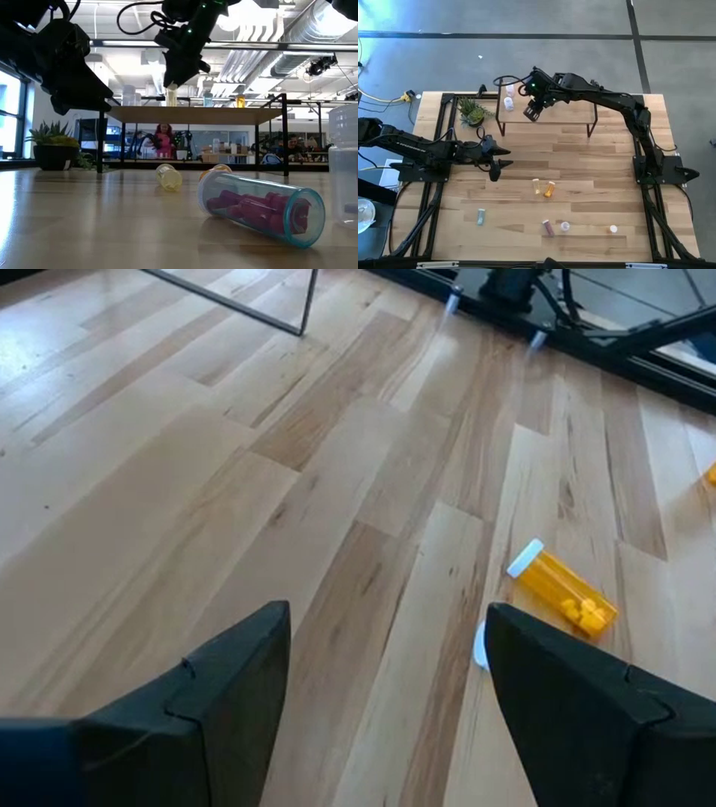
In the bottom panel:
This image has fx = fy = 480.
**Could you check which is nearer to the camera, the orange bottle at [563, 586] or the spot at pixel [687, 699]?**
The spot at pixel [687, 699]

**Compute the depth of the spot at pixel [431, 731] in camera coordinates.**
22.4 cm

**What is the distance between the camera and the spot at pixel [88, 664]?**
20.4 cm

**Can you tell how far the spot at pixel [116, 349] is from the camera?**
34.8 cm

**How much distance separates the camera from the spot at pixel [75, 372]?**
31.8 cm

**How far from the camera would you say the spot at pixel [401, 527] is?**
30.3 cm

